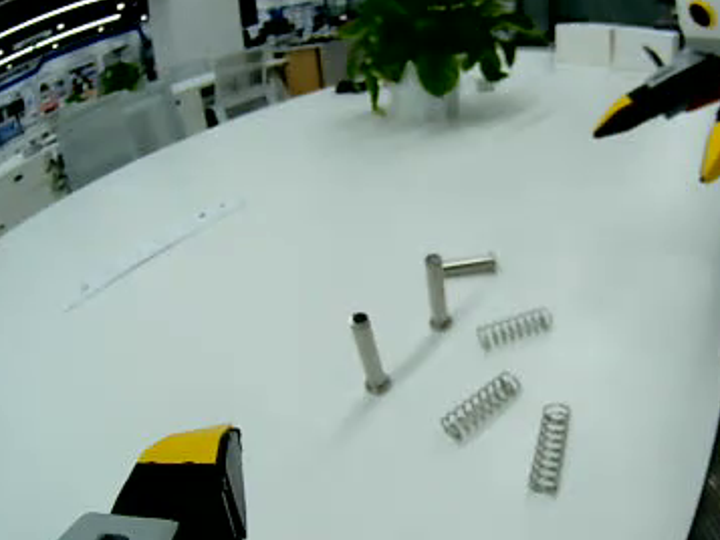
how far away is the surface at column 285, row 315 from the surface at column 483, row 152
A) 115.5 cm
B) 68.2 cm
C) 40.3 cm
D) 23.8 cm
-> C
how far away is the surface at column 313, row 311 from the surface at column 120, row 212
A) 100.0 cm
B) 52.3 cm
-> B
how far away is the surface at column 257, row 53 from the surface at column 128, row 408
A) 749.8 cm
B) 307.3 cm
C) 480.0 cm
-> B
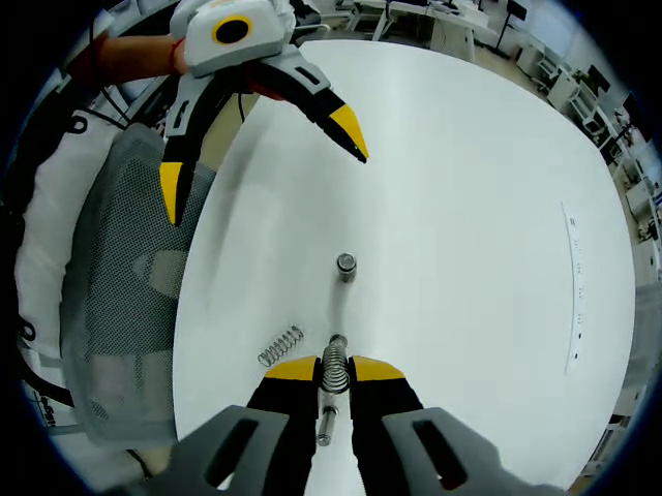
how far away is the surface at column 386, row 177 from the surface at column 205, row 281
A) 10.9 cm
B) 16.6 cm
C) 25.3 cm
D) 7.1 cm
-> C
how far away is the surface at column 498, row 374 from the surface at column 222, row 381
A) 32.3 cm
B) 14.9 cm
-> A
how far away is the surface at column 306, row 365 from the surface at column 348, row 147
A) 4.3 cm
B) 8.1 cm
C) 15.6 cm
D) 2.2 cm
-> C
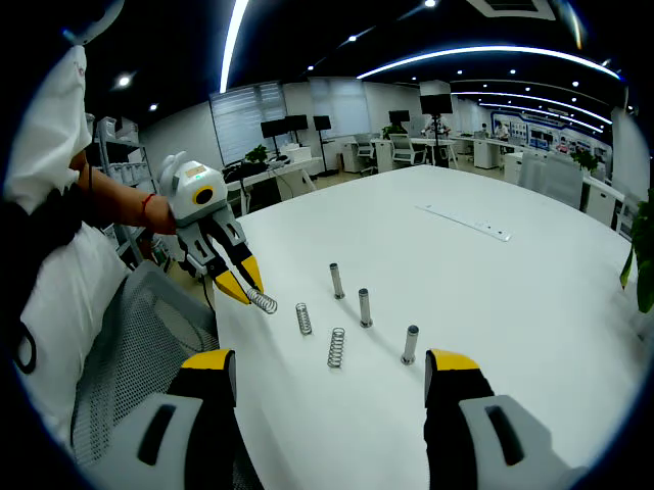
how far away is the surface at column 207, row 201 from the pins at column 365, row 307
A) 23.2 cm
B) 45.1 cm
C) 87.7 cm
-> A
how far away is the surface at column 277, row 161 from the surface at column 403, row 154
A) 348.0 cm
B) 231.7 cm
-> B
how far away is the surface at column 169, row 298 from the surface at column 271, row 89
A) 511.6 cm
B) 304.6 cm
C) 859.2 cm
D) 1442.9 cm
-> A
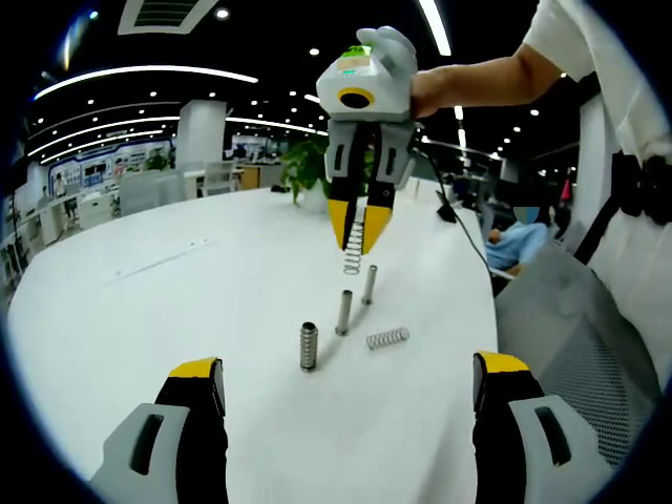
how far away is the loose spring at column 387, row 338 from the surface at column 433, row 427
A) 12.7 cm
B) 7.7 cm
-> A
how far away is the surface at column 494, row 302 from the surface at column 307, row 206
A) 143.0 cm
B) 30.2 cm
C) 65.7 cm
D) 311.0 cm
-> C
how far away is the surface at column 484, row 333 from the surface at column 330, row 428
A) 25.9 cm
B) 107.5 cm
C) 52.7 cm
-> A
